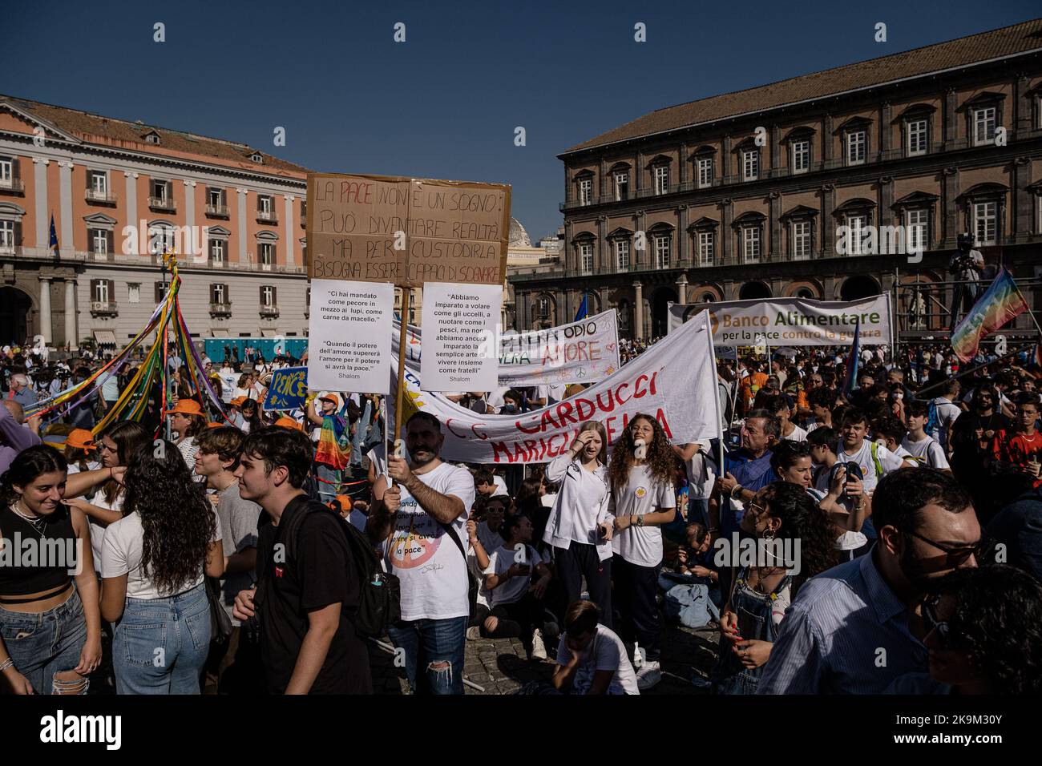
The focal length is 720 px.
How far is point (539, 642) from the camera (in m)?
5.305
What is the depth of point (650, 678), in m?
4.795
